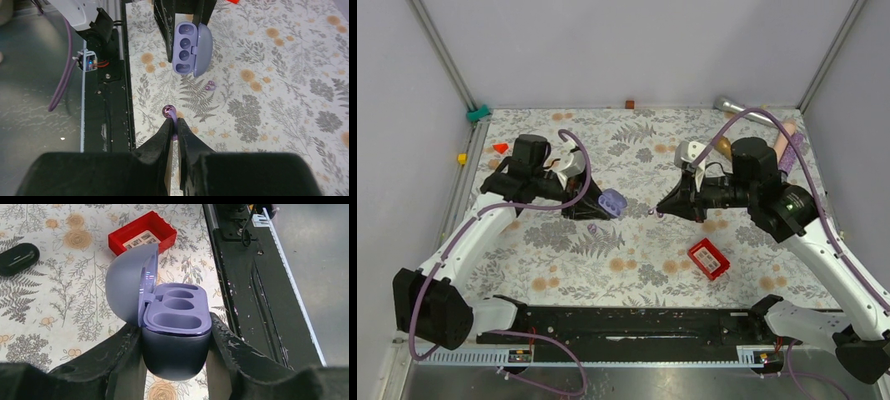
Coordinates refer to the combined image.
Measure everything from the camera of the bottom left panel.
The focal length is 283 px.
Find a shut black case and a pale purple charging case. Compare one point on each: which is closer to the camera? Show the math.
Shut black case: at (16, 258), depth: about 41.1 cm
Pale purple charging case: at (176, 319), depth: about 11.1 cm
Compare the depths: 11.1 < 41.1
Answer: pale purple charging case
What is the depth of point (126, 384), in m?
0.09
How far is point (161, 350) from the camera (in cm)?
10.2
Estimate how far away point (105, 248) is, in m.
0.48
